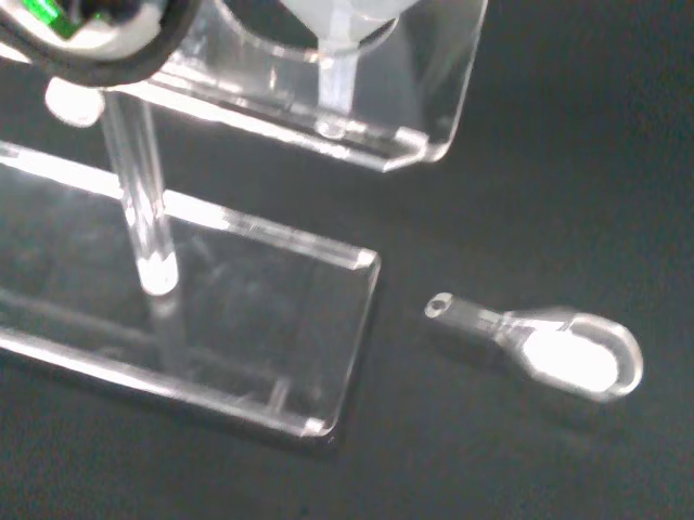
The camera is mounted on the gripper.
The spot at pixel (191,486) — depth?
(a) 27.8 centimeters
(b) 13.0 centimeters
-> a
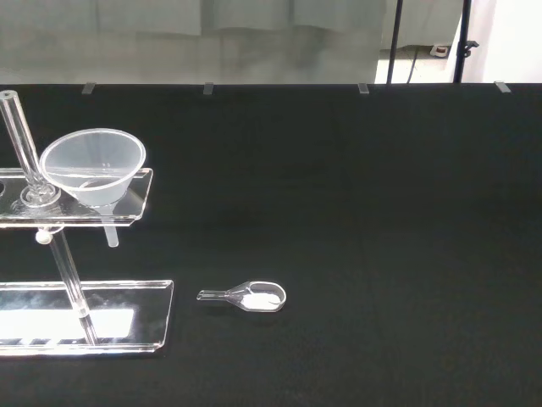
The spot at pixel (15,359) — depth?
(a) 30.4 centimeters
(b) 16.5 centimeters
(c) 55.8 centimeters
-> c
